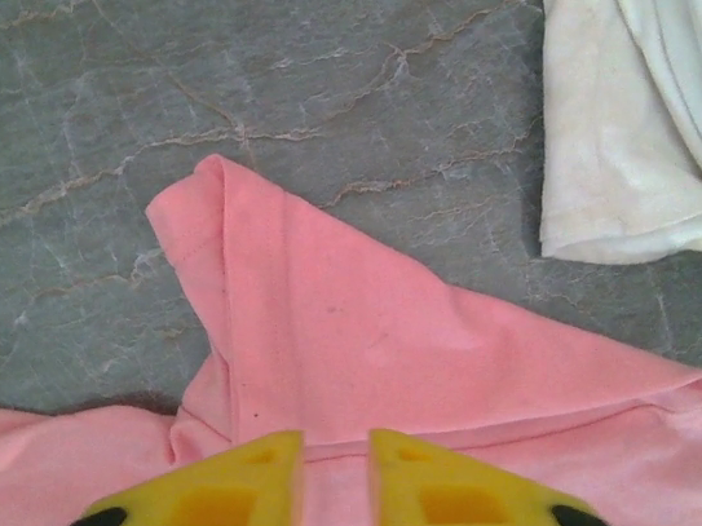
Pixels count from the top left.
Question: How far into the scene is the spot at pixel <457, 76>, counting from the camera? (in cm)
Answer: 19.6 cm

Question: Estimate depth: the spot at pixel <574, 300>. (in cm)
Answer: 19.7 cm

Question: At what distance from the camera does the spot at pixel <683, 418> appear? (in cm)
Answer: 18.8 cm

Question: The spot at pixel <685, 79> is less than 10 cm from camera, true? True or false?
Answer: false

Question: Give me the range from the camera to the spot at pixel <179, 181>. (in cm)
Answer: 19.0 cm

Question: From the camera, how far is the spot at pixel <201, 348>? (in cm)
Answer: 19.1 cm

